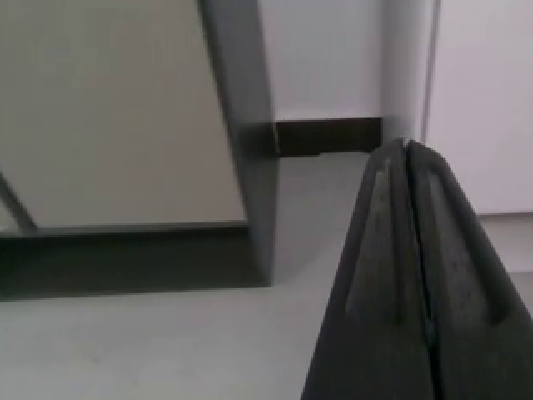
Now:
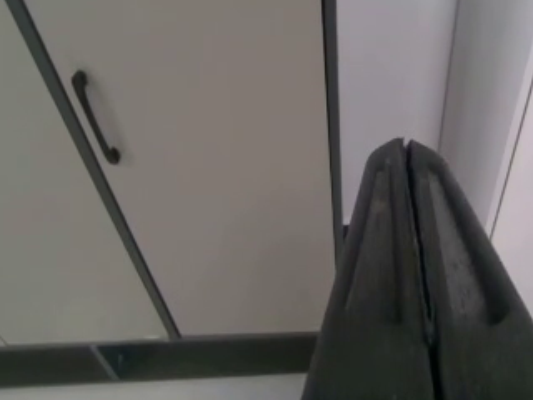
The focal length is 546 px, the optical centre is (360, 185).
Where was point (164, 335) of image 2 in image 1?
[13, 227]
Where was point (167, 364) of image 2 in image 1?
[43, 278]
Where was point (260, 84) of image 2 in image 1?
out of view
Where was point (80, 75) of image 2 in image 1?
out of view
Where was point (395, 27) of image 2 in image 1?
out of view
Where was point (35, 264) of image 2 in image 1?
out of view
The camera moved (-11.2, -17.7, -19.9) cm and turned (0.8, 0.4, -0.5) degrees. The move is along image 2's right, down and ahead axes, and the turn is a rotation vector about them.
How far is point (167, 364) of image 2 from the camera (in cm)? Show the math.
Same point in image 1: (43, 278)
Lens distortion: small
Without the rotation = (43, 278) rotated by (-0.8, -0.4, 0.5) degrees = (36, 283)
Disparity in x = 36 - 167 = -131 px
Pixels from centre = 36 - 360 = -324 px
Depth = (focal length * move right - pixels from centre * move ahead) / disparity = (546 * (-11.2) - (-324) * (-19.9)) / (-131) = (-6115.2 - 6447.6) / (-131) = -12562.8 / (-131) = 95.9 cm
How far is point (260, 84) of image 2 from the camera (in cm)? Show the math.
Same point in image 1: out of view, so can't triangulate
Estimated depth ~ 55.2 cm
